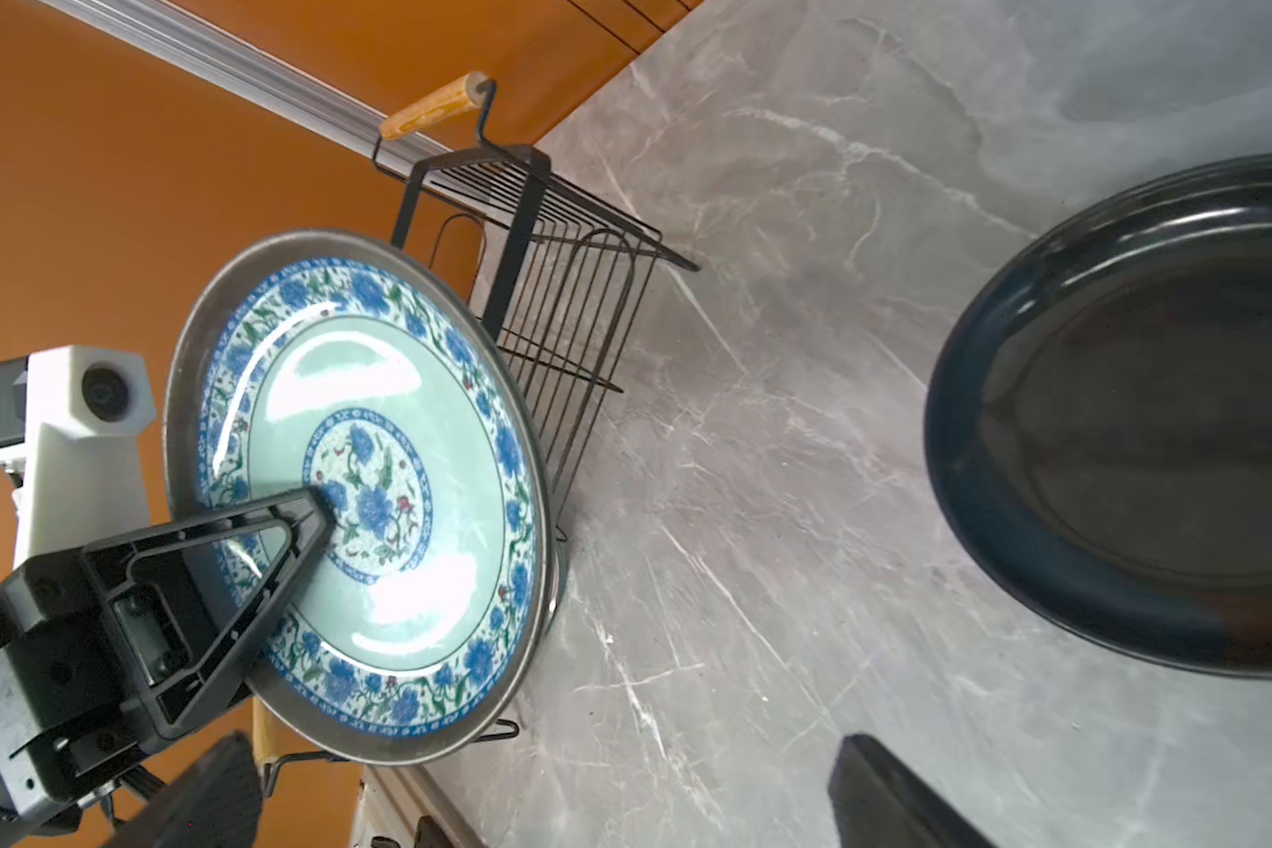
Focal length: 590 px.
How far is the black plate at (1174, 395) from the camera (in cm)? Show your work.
Actual size ≈ 15.3 cm
Opposite edges: (1170, 176), (1170, 663)
Apparent size = 663 - 176 = 487 px
Depth = focal length × actual size / apparent size = 590 × 15.3 / 487 = 18.5 cm
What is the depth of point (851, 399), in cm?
31.9
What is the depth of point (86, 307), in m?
0.65
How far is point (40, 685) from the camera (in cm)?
17.1
